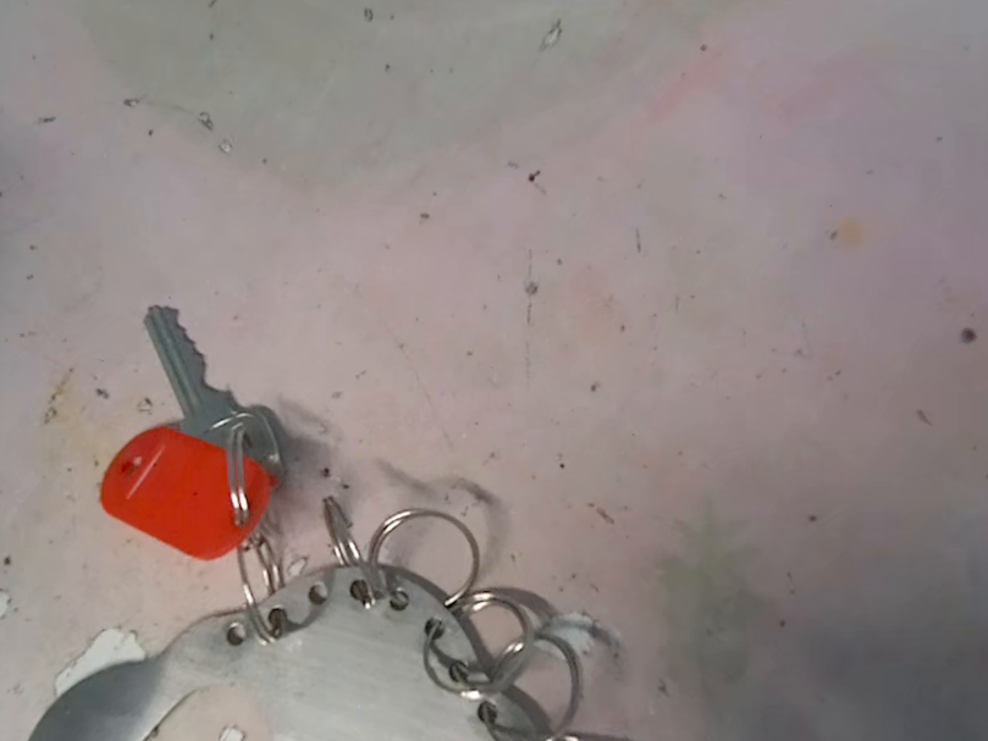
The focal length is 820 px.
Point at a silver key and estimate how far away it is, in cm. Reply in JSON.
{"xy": [208, 408], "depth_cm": 19.3}
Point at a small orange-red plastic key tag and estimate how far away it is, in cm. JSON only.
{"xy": [167, 479], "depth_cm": 17.6}
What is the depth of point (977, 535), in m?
0.171
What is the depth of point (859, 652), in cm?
16.8
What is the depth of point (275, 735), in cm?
17.5
